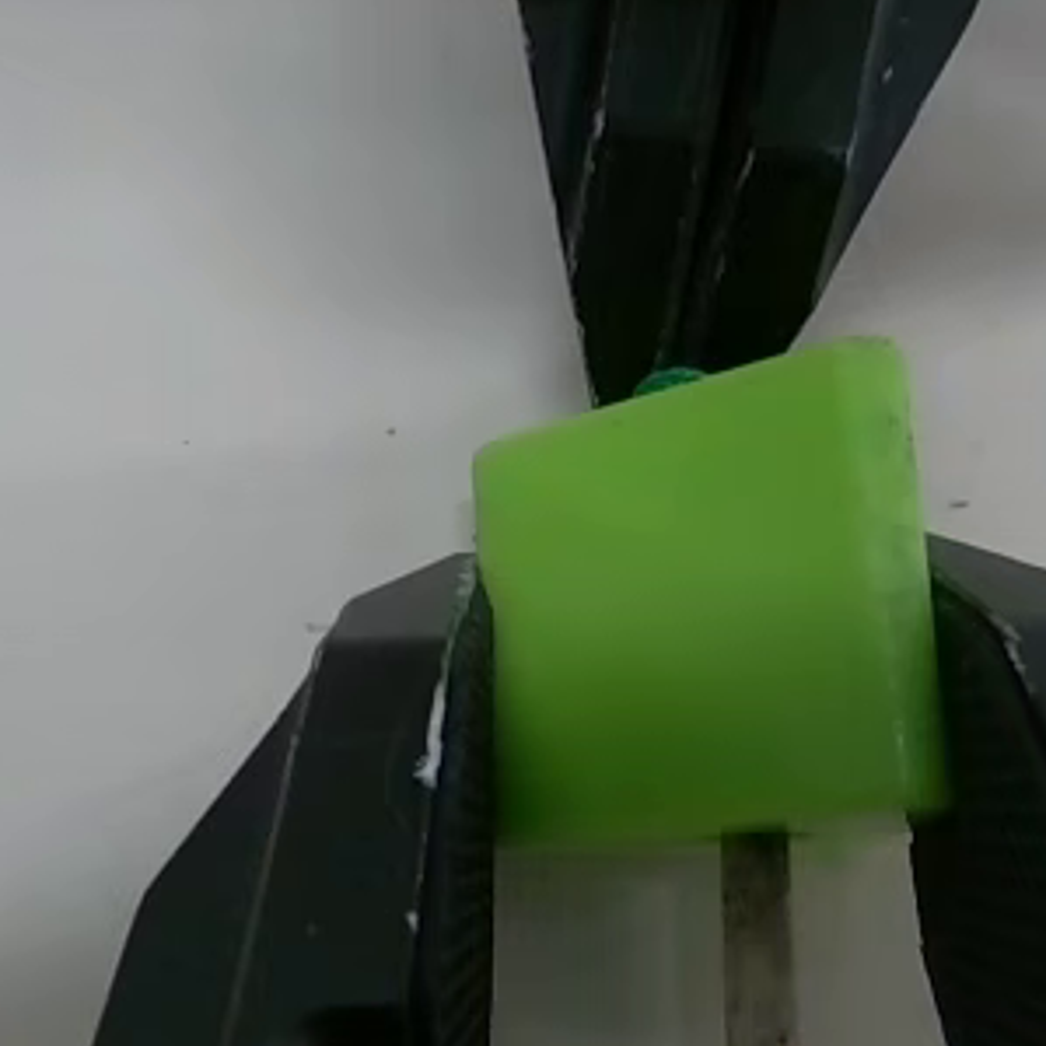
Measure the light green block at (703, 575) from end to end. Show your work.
Actual size ≈ 2.7 cm
Edge pixels: (687, 386), (725, 836)
Size in the image = √((725 − 687)² + (836 − 386)²) = 452 px
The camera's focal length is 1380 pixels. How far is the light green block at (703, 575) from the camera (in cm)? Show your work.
Distance from the camera = focal length × actual size ÷ size in the image = 1380 × 2.7 ÷ 452 = 8.2 cm
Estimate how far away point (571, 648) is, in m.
0.085
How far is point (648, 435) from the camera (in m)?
0.086
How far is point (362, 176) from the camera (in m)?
0.116
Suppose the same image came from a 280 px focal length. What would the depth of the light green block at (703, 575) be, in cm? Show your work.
Distance from the camera = focal length × actual size ÷ size in the image = 280 × 2.7 ÷ 452 = 1.7 cm
